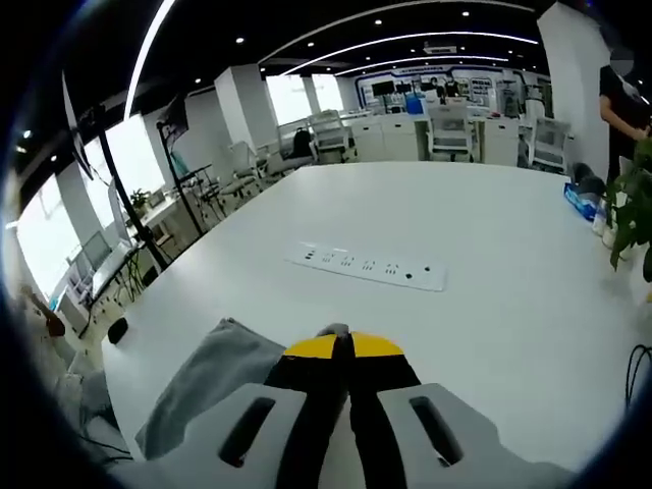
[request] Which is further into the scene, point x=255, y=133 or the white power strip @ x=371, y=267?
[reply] Point x=255, y=133.
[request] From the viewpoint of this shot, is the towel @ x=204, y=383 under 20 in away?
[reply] Yep.
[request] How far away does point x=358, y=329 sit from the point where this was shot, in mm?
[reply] About 267 mm.
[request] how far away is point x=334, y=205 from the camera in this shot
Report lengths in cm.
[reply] About 59.8 cm.
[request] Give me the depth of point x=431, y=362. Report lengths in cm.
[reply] About 20.1 cm.
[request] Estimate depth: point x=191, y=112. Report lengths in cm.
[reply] About 329.8 cm.
